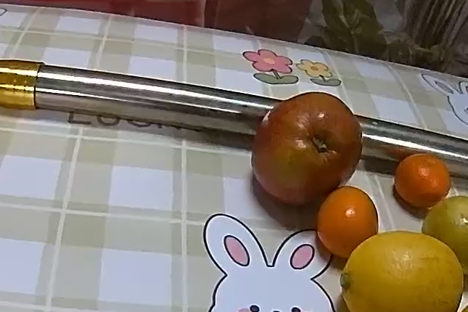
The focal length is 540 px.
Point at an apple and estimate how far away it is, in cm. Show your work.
Pixel: (308, 145)
Opposite edges: (257, 181), (353, 113)
Span in pixels = √((353 - 257)² + (181 - 113)²) = 118 px
Actual span ≈ 6.7 cm
Distance = focal length · actual span / span in pixels = 540 · 6.7 / 118 = 30.7 cm
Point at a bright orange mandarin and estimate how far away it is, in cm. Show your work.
Pixel: (421, 175)
Opposite edges: (422, 154), (422, 208)
Span in pixels = 208 - 154 = 54 px
Actual span ≈ 3.5 cm
Distance = focal length · actual span / span in pixels = 540 · 3.5 / 54 = 35.0 cm
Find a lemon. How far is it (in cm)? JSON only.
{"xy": [400, 279], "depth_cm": 24.4}
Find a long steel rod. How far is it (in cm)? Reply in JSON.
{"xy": [9, 83], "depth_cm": 30.7}
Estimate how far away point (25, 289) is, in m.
0.241
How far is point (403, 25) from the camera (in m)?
0.681
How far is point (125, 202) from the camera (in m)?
0.292
